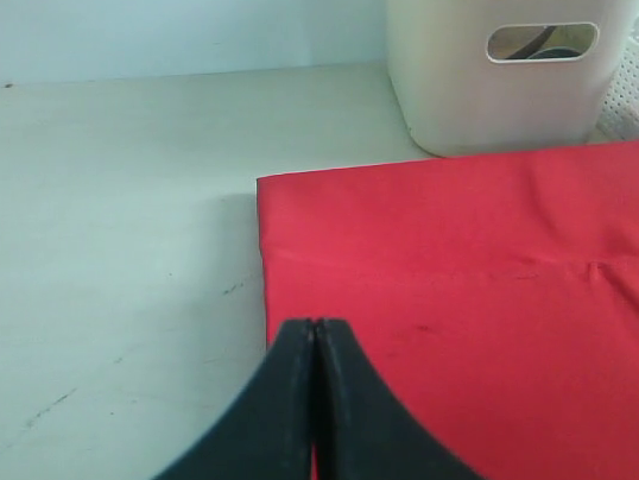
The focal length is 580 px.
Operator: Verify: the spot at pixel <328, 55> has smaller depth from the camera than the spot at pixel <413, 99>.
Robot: No
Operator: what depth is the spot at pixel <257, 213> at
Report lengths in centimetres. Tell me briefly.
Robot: 43.6 cm.
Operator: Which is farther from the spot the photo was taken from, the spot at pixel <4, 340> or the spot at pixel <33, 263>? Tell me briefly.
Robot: The spot at pixel <33, 263>.
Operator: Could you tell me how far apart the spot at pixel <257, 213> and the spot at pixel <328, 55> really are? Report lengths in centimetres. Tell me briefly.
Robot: Close to 27.8 cm.
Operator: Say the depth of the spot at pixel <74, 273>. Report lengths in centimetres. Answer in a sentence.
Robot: The depth is 38.7 cm.
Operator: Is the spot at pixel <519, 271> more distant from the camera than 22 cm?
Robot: Yes
